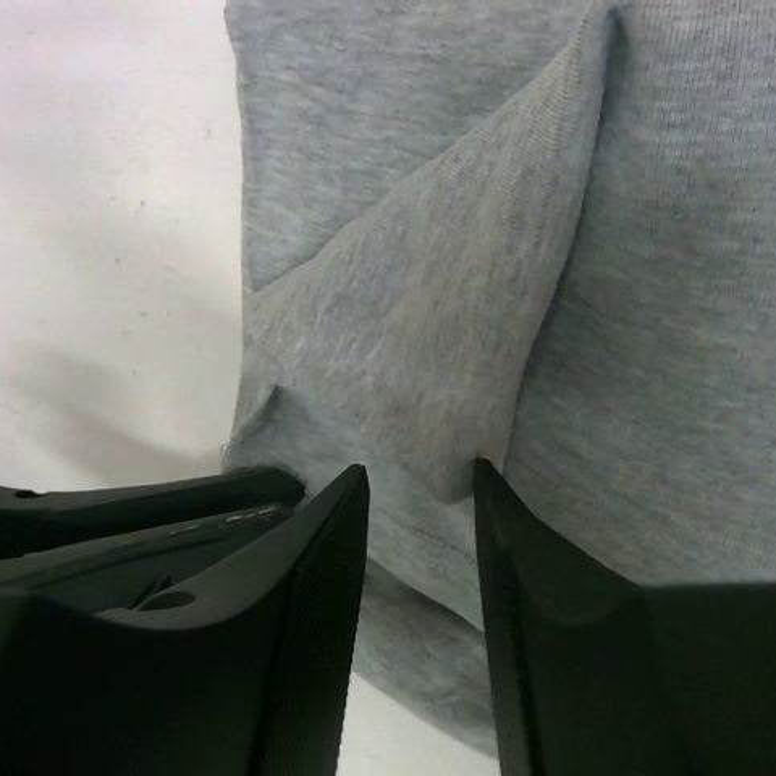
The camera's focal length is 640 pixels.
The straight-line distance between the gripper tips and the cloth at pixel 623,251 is 6.7 centimeters.
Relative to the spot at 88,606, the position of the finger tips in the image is higher.
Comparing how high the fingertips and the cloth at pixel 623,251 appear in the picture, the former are lower.
